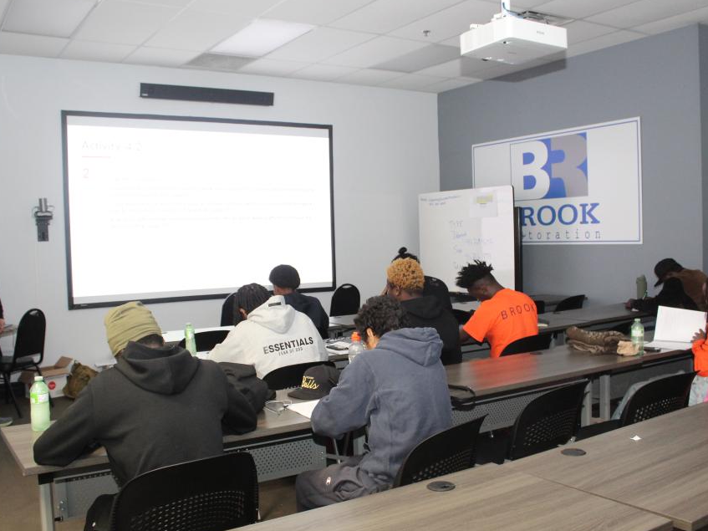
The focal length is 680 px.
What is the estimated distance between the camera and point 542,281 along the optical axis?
7.29m

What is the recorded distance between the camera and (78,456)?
7.01 ft

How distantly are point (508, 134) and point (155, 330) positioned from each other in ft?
19.6

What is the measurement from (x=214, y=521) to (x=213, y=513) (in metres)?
0.02

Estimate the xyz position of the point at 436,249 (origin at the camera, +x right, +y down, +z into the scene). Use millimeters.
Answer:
(968, -186, 7997)

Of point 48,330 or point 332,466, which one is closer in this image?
point 332,466

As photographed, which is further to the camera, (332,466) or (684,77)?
(684,77)

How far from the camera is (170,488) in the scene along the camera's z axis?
1.88 m

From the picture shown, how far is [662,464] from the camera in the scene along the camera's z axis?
1.91m

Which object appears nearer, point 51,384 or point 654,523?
point 654,523

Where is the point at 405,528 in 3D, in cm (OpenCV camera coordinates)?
(12, 59, 155)

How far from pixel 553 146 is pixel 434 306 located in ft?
12.6

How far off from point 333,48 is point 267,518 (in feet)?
14.2

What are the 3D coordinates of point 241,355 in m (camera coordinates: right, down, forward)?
(-0.56, 0.45, 3.43)

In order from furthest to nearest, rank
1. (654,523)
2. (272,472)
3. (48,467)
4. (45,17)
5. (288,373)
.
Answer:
(45,17) > (288,373) > (272,472) > (48,467) > (654,523)

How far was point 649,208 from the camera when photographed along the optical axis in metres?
6.23

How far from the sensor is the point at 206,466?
1902 millimetres

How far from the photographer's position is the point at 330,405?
7.75ft

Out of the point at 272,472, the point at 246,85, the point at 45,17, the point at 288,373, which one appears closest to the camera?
the point at 272,472

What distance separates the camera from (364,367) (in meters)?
2.35

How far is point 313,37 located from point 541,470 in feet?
15.8

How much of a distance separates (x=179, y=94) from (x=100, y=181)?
3.76 ft

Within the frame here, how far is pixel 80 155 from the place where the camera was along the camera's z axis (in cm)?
642
